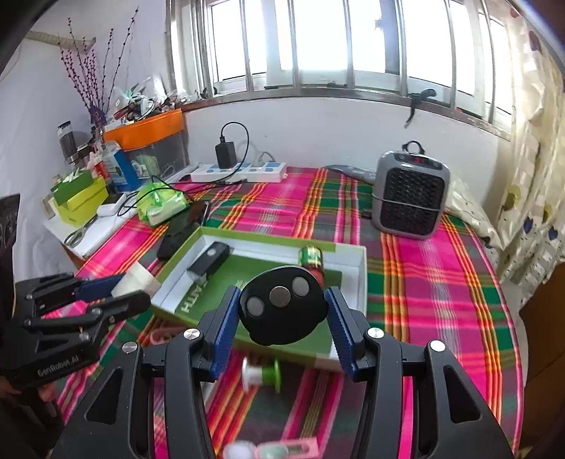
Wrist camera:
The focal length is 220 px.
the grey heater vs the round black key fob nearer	The round black key fob.
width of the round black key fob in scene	0.045 m.
